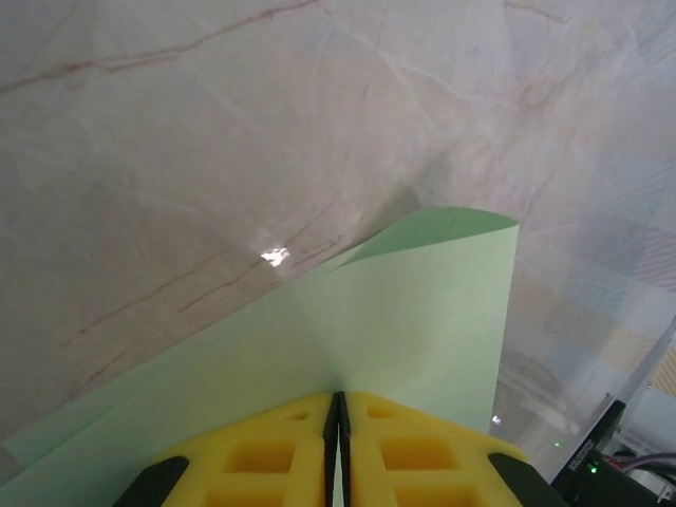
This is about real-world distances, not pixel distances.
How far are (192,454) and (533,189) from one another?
0.350ft

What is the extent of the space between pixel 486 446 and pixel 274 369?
0.038 metres

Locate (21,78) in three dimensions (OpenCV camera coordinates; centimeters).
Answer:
(-2.9, -1.6, 3.8)

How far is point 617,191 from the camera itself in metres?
0.167

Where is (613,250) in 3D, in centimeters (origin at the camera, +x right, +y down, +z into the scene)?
(13.6, -0.2, 19.8)

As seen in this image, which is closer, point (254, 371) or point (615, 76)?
point (254, 371)

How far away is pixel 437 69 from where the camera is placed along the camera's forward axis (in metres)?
0.073

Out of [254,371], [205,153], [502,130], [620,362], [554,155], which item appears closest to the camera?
[205,153]

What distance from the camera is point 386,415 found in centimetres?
7.6

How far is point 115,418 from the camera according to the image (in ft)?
0.193

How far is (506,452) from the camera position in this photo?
0.205 feet

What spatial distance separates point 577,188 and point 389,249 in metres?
0.093

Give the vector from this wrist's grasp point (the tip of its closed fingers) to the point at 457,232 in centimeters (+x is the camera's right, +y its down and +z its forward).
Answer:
(2.8, -4.0, 0.2)

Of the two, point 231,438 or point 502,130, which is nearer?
point 231,438

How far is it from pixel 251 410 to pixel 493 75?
0.081 metres

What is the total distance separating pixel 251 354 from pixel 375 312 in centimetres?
2.8

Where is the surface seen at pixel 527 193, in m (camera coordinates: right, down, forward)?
(0.054, -0.017, 0.115)

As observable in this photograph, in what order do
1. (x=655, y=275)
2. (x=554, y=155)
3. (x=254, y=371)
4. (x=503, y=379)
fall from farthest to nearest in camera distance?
(x=655, y=275) → (x=503, y=379) → (x=554, y=155) → (x=254, y=371)

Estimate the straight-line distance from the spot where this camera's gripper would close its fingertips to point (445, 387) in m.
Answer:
0.045

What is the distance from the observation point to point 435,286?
0.317ft

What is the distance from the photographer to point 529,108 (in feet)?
0.320

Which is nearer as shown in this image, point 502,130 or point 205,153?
point 205,153

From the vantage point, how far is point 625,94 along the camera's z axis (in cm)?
13.3

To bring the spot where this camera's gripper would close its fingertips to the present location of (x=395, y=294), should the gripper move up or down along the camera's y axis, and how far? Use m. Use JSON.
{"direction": "up", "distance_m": 0.027}

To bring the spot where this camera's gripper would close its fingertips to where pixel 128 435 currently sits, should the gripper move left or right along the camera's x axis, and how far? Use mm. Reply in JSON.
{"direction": "left", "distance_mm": 31}

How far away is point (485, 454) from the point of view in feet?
0.202
